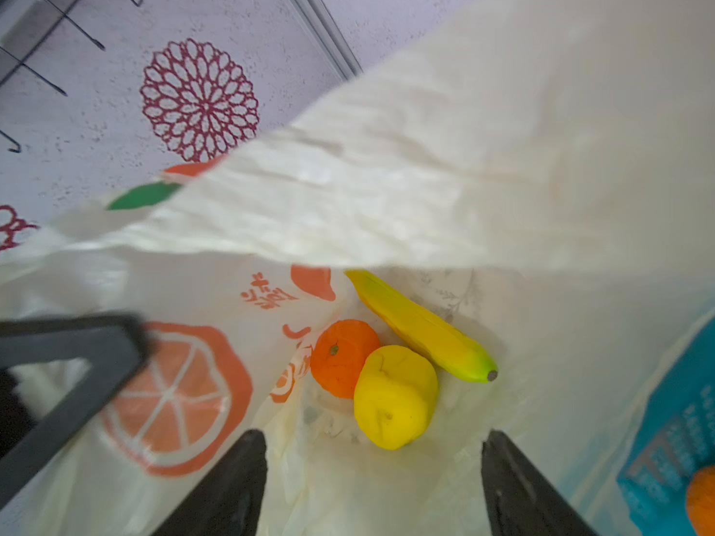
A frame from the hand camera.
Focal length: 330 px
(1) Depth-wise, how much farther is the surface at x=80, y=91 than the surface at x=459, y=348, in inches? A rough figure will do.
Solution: Depth difference is 7 inches.
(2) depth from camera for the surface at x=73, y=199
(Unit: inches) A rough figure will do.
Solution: I'd say 18 inches.
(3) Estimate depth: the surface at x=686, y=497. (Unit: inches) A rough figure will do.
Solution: About 6 inches.
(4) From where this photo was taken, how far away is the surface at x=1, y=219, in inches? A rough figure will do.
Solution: 16 inches, roughly.
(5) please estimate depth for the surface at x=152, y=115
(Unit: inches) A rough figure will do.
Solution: Around 19 inches.
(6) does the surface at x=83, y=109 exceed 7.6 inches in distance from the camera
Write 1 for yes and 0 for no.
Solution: 1
